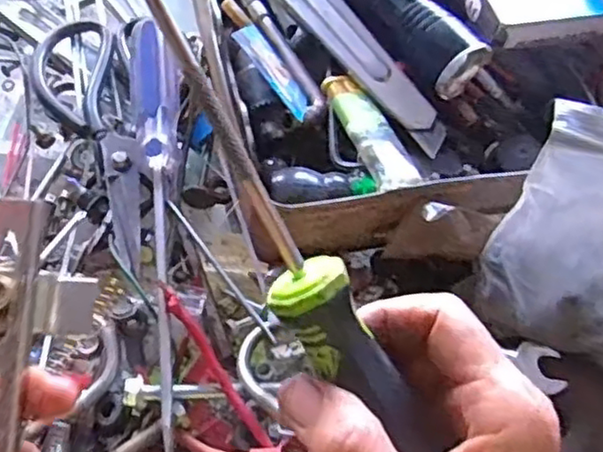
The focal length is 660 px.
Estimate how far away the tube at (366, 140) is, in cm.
35.1
